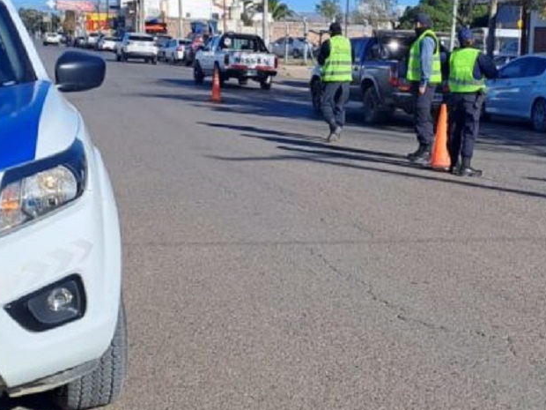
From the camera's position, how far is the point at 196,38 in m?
59.1

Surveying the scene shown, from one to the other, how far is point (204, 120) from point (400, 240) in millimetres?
11301

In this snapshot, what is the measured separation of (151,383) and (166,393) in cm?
15

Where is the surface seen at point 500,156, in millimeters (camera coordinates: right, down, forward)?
(3394, -718, 13605)

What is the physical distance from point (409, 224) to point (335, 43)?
6531mm

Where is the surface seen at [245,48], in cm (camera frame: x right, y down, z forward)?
(-90, -508, 3018)

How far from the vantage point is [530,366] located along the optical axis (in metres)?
4.68

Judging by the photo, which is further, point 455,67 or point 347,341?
point 455,67

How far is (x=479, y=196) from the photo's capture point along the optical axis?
32.3 ft

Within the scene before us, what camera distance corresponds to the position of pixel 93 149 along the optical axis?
430 cm

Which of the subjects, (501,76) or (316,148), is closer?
(316,148)

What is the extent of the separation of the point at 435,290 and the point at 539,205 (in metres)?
3.70

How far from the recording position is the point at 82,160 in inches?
146

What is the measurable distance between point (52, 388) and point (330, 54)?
36.6 feet

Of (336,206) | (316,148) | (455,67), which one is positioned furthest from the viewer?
(316,148)

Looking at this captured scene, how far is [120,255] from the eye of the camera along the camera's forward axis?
150 inches

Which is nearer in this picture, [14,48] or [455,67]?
[14,48]

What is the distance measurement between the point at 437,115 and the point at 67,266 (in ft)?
50.5

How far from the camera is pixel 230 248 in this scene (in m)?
7.33

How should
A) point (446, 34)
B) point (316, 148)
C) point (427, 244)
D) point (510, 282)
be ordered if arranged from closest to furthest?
1. point (510, 282)
2. point (427, 244)
3. point (316, 148)
4. point (446, 34)

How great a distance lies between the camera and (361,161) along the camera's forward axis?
1252cm

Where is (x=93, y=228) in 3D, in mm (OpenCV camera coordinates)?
(-672, 87, 3569)

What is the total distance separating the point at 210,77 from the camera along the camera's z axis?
33.0 meters
